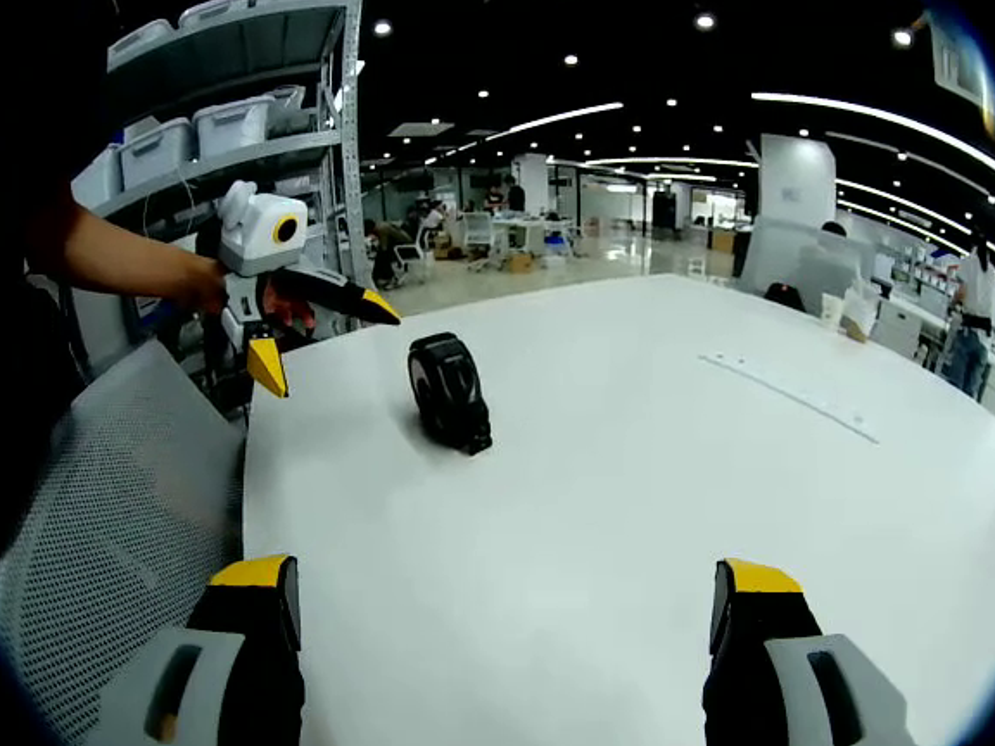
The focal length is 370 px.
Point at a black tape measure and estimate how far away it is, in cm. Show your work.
Location: (439, 361)
Edges: (432, 335), (463, 449)
Apparent span = √((463 − 432)² + (449 − 335)²) = 118 px
Real span ≈ 10.3 cm
Depth = focal length × real span / apparent span = 370 × 10.3 / 118 = 32.3 cm
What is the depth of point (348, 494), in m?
0.257
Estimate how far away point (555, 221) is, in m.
4.736
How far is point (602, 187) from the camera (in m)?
4.976
